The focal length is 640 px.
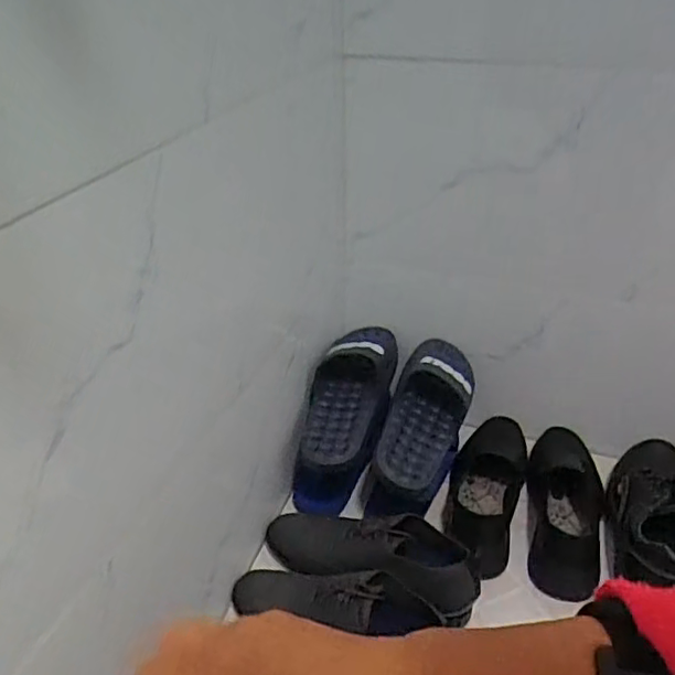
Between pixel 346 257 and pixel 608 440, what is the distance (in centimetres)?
52.5

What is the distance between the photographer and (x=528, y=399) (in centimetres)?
107.3

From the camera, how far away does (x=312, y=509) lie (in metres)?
0.966

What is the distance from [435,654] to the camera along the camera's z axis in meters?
0.250

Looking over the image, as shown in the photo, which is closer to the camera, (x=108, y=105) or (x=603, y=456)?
(x=108, y=105)

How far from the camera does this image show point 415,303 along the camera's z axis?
3.646 ft

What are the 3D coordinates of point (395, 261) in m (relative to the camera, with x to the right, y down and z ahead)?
(0.093, -0.121, 1.031)

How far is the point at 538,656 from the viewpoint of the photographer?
24.9 centimetres

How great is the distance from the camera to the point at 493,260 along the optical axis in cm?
100.6

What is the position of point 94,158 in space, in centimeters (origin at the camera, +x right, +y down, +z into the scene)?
(-18.6, -13.7, 49.2)

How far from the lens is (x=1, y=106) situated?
476 mm

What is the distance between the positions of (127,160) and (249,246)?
0.548 metres

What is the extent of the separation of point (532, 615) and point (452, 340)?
18.86 inches

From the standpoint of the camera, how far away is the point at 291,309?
1136 millimetres

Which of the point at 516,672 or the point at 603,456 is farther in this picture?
the point at 603,456

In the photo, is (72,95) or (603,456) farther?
(603,456)

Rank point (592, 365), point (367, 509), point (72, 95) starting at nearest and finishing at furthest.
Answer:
point (72, 95) → point (367, 509) → point (592, 365)

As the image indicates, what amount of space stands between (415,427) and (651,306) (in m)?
0.411

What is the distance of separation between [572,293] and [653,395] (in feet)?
0.664

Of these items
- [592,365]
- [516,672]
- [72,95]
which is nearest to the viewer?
[516,672]

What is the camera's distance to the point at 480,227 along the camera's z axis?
3.136 ft

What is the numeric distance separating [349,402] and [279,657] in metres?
0.729

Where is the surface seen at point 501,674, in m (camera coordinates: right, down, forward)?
(0.062, 0.128, 0.244)
